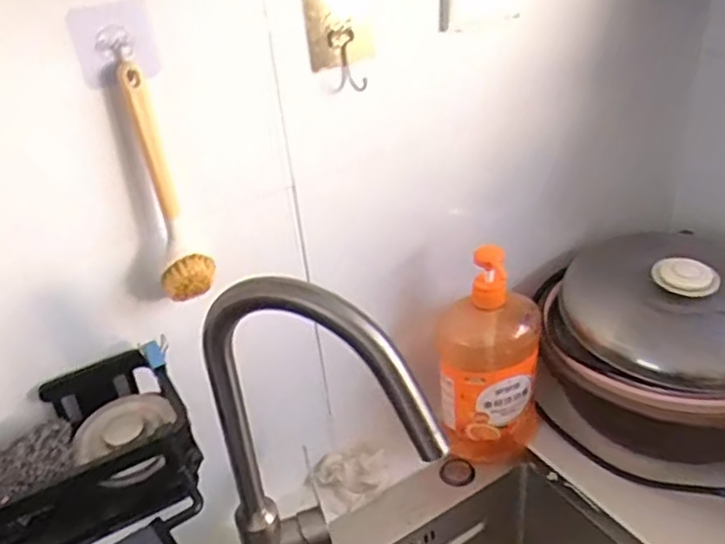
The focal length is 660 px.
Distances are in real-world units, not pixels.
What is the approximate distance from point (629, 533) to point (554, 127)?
0.495m

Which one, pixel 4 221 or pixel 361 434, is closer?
pixel 4 221

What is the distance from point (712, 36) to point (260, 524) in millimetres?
694

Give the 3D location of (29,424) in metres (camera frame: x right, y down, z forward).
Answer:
(-0.288, 0.132, 0.570)

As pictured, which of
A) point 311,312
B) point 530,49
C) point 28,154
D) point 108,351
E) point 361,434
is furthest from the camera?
point 361,434

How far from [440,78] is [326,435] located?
492 mm

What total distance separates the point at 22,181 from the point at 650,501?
0.689 meters

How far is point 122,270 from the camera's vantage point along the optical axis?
1.829 feet

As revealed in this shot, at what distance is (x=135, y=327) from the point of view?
22.77 inches

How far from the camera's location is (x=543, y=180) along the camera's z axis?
969mm

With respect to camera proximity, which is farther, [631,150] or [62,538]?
[631,150]

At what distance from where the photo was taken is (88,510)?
1.661 ft

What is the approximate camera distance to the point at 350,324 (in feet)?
1.421

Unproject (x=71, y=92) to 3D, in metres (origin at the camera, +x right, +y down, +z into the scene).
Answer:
(-0.214, -0.133, 0.487)

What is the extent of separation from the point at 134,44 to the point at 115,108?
1.95 inches

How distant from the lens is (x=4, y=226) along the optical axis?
512mm

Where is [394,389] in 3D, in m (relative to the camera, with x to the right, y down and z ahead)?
(0.022, 0.079, 0.442)

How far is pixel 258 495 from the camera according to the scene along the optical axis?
0.609 meters

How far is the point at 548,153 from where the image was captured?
0.912 meters

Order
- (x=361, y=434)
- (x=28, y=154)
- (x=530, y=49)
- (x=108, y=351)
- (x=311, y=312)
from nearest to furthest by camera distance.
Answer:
(x=311, y=312)
(x=28, y=154)
(x=108, y=351)
(x=530, y=49)
(x=361, y=434)

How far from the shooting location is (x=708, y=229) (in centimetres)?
84.8

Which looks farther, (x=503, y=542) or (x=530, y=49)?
(x=503, y=542)

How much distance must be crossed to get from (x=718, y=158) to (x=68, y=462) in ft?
2.577
